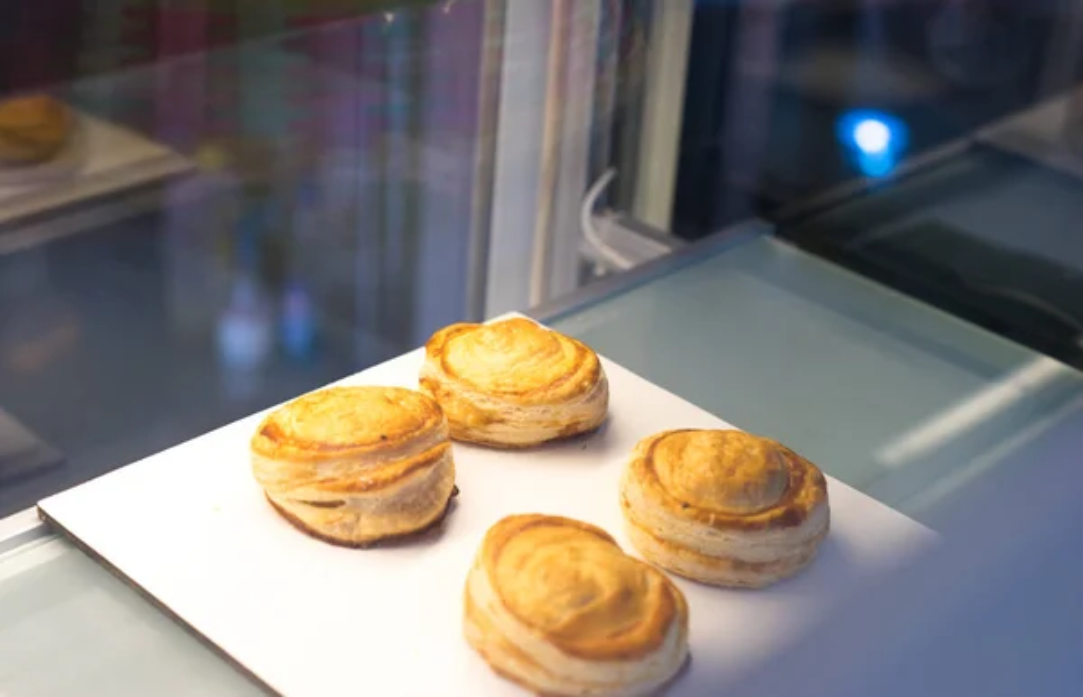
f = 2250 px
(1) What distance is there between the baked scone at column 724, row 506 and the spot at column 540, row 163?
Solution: roughly 29.2 cm
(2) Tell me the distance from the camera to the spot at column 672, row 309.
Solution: roughly 97.5 cm
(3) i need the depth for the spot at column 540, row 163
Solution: roughly 102.7 cm
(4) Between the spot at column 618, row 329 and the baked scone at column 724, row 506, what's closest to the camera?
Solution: the baked scone at column 724, row 506
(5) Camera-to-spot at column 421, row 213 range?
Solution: roughly 104.4 cm
